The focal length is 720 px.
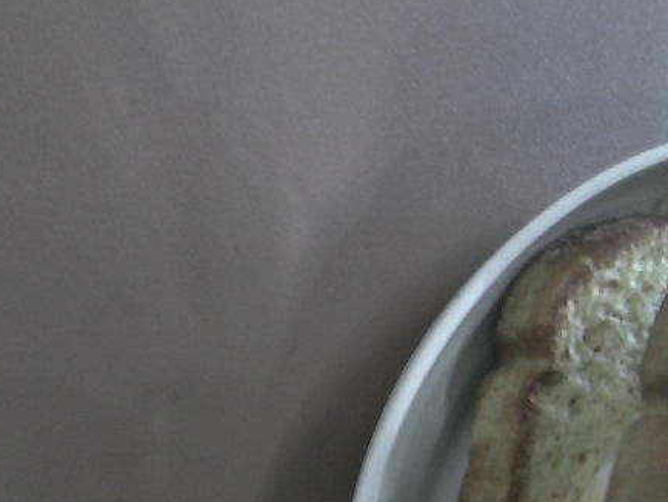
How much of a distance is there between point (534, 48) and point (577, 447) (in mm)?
93

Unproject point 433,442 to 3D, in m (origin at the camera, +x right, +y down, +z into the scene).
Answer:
(0.023, 0.045, 0.166)

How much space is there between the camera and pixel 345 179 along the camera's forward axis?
6.35 inches

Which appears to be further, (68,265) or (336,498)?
(336,498)

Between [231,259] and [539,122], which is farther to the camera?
[539,122]

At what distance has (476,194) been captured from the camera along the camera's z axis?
6.81 inches

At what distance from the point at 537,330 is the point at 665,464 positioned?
0.040 m

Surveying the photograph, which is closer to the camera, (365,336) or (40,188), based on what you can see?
(40,188)

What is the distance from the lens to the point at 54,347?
0.142 metres

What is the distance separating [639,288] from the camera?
0.505ft

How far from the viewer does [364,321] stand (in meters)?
0.165

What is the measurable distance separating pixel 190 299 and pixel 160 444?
0.032 meters

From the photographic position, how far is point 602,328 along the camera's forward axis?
15.1 cm

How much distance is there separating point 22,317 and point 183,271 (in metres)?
0.033

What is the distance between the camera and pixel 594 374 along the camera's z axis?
5.85 inches

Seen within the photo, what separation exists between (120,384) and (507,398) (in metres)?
0.082

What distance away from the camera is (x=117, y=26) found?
0.468 feet

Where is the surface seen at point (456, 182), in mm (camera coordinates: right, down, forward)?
(29, -16, 171)

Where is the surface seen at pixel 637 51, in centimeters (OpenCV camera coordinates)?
(7.6, -5.0, 18.6)

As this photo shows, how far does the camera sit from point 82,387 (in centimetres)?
14.5

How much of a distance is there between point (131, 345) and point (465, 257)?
0.263ft
